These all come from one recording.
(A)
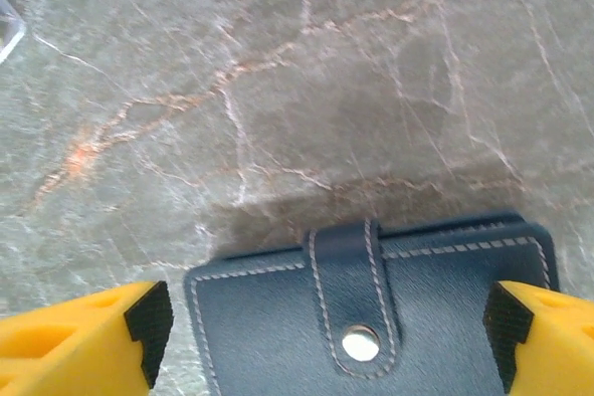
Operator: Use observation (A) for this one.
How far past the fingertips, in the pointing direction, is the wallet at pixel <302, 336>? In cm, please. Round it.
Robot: Something like 1cm.
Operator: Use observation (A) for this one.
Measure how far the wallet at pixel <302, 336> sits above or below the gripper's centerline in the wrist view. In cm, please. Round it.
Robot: 3cm down in the tool frame.
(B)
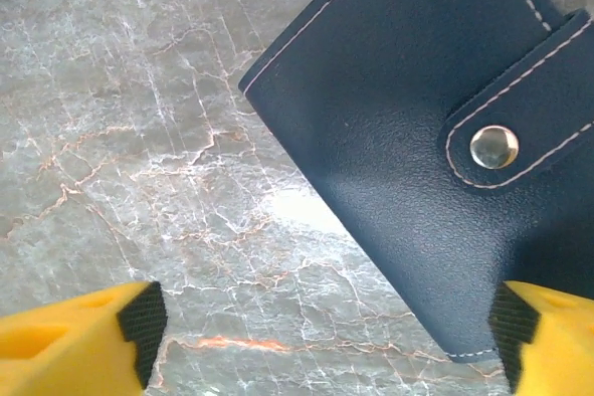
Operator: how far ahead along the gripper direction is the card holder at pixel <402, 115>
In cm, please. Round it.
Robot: About 2cm.
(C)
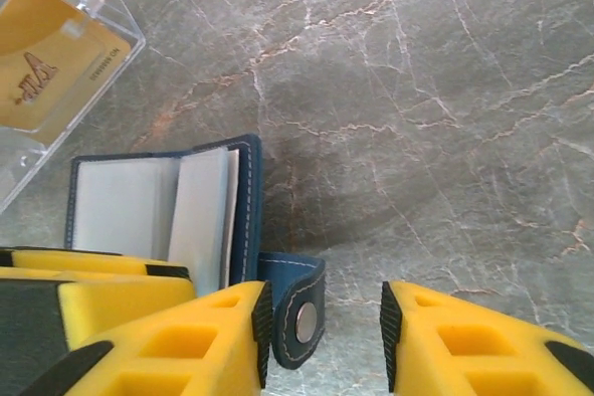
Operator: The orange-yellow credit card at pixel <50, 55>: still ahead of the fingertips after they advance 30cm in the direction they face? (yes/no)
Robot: no
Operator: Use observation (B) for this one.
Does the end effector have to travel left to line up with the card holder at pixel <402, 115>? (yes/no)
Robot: no
